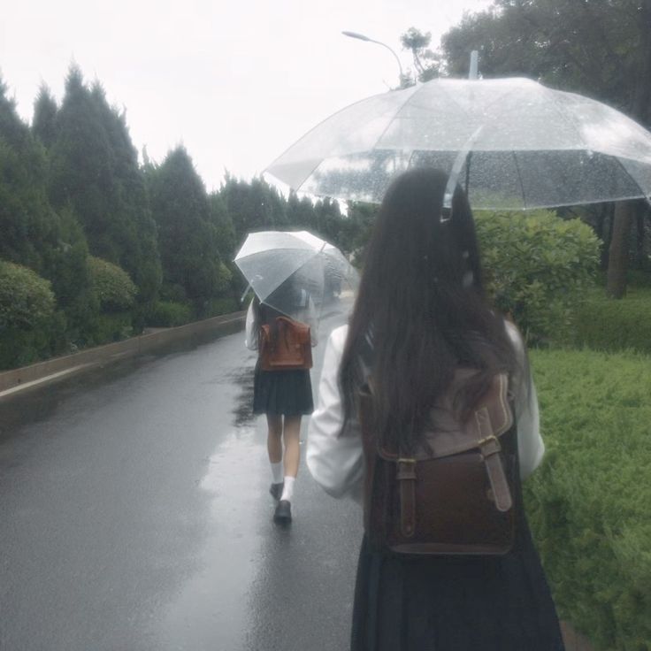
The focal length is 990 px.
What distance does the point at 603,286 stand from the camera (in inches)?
928

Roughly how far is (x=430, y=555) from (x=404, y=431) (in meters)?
0.30

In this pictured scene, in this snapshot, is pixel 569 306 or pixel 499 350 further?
pixel 569 306

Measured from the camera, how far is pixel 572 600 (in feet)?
12.3

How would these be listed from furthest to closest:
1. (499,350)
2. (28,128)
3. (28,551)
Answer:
(28,128)
(28,551)
(499,350)

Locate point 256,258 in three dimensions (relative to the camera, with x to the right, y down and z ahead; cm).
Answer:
(-47, -46, 679)

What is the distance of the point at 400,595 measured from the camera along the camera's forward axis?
2258 mm

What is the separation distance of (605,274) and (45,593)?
24.1m

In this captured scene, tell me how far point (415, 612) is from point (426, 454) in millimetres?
410

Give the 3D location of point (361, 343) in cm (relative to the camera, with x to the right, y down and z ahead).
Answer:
(8, 4, 226)

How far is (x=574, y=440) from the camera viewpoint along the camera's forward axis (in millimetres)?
4395

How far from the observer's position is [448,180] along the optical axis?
2344 mm

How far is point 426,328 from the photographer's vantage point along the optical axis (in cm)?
221

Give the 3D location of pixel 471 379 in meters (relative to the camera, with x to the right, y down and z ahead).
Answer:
(0.32, 0.12, 2.15)

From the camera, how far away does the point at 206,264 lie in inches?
1197

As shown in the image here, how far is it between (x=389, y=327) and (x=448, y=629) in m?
0.70

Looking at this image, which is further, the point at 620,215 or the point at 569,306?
the point at 620,215

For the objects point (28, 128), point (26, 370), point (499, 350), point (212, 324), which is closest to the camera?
point (499, 350)

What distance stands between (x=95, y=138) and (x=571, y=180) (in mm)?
19567

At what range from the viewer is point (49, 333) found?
17.2 metres

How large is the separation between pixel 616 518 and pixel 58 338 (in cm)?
1555

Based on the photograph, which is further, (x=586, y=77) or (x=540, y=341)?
(x=586, y=77)

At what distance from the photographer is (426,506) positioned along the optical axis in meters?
2.09
